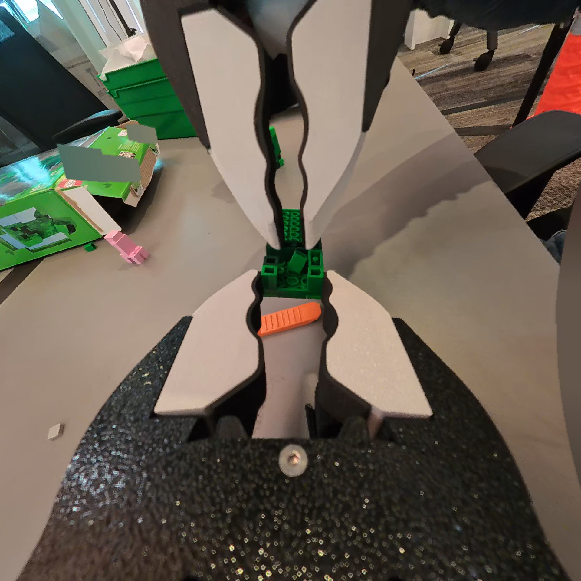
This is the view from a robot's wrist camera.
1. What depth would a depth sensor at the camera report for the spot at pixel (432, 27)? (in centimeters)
That's 266.1 cm.
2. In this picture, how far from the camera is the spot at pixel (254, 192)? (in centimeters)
11.1 cm.
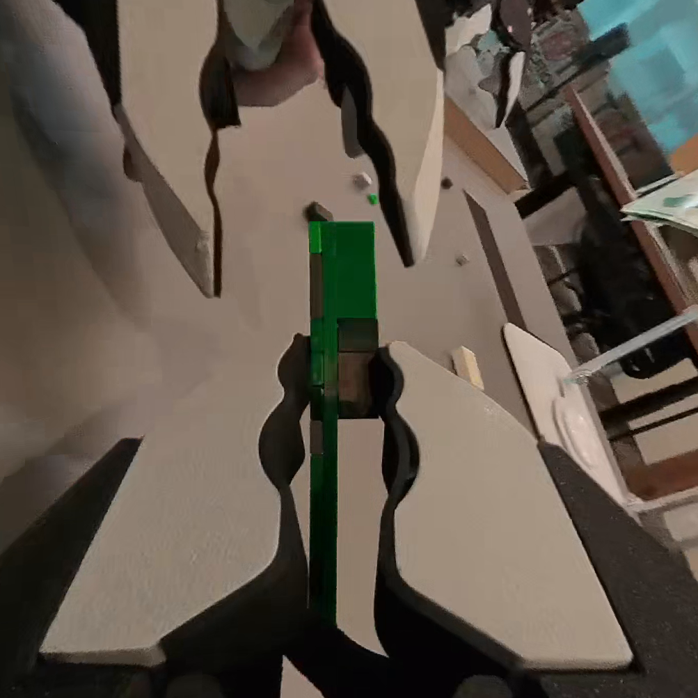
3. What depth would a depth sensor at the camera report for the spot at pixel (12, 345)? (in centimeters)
That's 17.2 cm.
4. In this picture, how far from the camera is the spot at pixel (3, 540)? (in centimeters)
14.4 cm.
